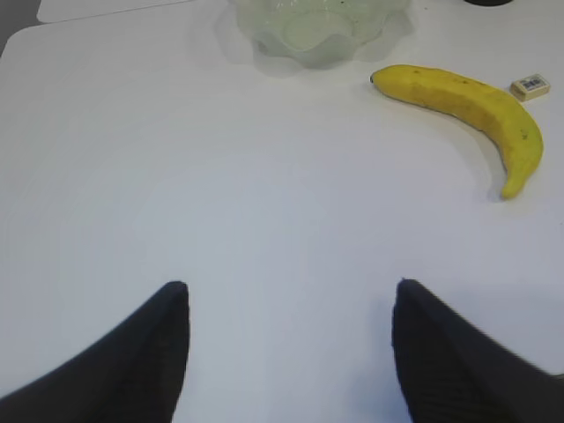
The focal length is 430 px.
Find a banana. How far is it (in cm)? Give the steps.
Position in the image: (467, 104)
Endpoints: (414, 66), (534, 170)
Size in pixels = sqrt((534 - 414)**2 + (170 - 66)**2) = 159 px
True size ~ 15.8 cm
Depth = focal length * true size / size in pixels = 430 * 15.8 / 159 = 42.7 cm
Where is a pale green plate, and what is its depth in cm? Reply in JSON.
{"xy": [317, 26], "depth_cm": 57.3}
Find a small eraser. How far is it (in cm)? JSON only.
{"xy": [530, 85], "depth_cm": 45.7}
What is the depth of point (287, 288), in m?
0.357
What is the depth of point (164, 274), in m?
0.374
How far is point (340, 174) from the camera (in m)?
0.423
